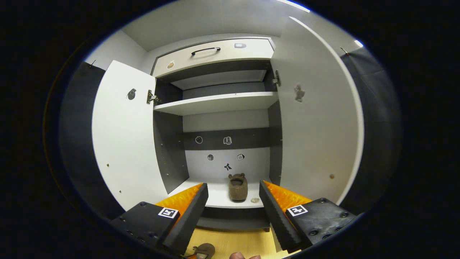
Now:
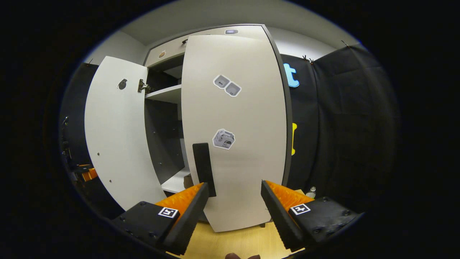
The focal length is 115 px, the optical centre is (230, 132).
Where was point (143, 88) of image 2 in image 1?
[152, 100]
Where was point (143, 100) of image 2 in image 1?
[152, 112]
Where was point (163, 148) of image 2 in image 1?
[170, 159]
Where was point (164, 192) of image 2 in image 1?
hidden
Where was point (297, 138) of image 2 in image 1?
hidden
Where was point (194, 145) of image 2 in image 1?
moved
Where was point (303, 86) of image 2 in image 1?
hidden
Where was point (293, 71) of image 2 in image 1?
hidden
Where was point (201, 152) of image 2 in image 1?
moved
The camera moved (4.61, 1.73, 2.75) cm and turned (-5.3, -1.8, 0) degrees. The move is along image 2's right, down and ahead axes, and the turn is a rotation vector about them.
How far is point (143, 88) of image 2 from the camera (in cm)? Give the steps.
In image 1: (152, 100)
Lens distortion: too large to triangulate
Depth ≈ 32.7 cm
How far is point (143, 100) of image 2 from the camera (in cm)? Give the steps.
In image 1: (152, 112)
Lens distortion: too large to triangulate
Depth ≈ 34.2 cm
